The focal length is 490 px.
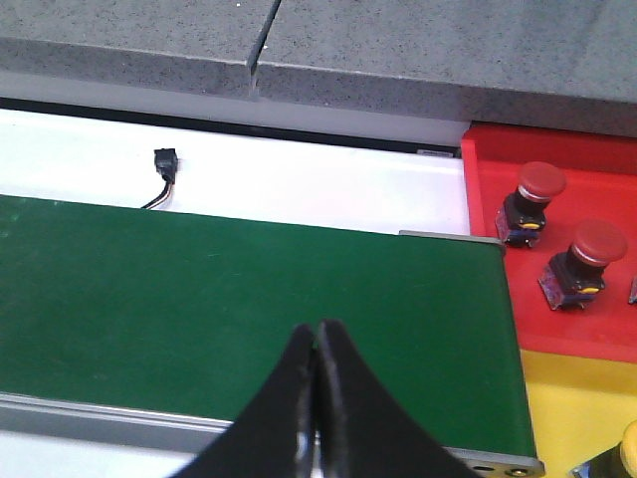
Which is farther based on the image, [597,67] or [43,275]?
[597,67]

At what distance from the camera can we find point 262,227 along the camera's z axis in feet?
1.196

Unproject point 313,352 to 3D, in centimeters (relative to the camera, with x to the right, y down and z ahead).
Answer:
(0.0, 2.4, 9.6)

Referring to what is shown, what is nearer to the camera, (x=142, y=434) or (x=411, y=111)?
(x=142, y=434)

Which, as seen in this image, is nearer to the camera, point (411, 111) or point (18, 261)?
point (18, 261)

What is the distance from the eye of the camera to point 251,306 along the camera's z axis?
0.323 meters

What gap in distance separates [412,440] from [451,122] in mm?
464

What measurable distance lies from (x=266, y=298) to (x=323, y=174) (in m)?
0.208

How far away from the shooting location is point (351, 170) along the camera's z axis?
0.508 meters

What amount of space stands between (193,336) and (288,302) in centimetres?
6.4

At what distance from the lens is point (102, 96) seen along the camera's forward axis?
0.531 metres

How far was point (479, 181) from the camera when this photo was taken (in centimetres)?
45.9

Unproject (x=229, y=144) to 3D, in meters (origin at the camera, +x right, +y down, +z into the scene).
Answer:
(-0.093, -0.089, 0.529)

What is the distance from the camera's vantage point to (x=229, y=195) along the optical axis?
48.2 centimetres

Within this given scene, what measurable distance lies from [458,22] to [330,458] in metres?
0.533

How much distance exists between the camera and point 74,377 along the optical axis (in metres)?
0.289

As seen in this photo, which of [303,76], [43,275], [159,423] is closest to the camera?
[159,423]

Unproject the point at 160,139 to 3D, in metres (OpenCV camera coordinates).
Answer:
(-0.167, -0.094, 0.531)

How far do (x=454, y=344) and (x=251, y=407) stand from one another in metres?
0.257

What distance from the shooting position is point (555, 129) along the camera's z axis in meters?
0.477

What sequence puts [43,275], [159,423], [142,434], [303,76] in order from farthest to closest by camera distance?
[303,76]
[43,275]
[142,434]
[159,423]

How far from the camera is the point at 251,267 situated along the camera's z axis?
0.342 m

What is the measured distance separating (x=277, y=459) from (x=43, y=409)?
0.282 m
